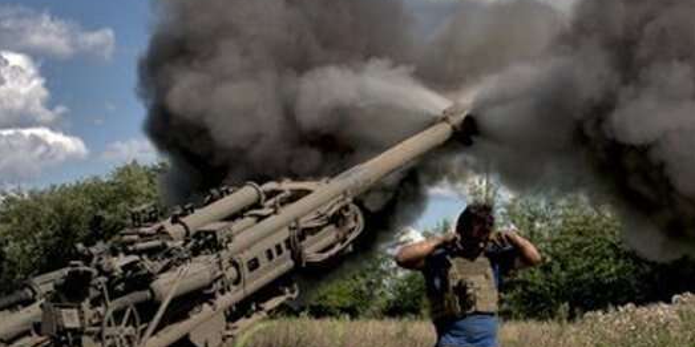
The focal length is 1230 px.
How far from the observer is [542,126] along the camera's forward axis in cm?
1352

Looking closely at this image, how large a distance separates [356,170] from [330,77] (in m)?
2.40

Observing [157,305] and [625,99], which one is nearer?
[157,305]

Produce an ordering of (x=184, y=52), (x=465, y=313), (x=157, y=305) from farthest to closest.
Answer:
(x=184, y=52) > (x=157, y=305) > (x=465, y=313)

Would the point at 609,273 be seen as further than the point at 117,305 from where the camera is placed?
Yes

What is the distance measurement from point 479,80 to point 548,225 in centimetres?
3356

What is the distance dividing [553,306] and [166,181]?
28.5m

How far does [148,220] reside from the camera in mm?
11377

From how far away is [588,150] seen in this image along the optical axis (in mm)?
13615

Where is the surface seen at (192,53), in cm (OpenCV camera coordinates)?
(-198, -152, 1556)

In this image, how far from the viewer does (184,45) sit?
15667 millimetres

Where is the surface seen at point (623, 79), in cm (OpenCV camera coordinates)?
(290, -99, 1297)

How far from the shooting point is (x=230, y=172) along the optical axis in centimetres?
1546

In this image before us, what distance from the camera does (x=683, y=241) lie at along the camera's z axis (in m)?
13.9

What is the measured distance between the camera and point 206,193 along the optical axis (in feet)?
51.8

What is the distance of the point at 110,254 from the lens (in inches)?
396

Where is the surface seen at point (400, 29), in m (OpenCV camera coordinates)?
(0.70, -1.90, 16.24)

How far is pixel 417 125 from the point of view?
1433 cm

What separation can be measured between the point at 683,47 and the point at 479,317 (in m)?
5.70

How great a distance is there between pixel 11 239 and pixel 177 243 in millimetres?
50752

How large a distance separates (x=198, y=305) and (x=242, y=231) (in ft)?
3.39

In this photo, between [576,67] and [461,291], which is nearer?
[461,291]

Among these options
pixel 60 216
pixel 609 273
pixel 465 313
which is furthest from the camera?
pixel 60 216
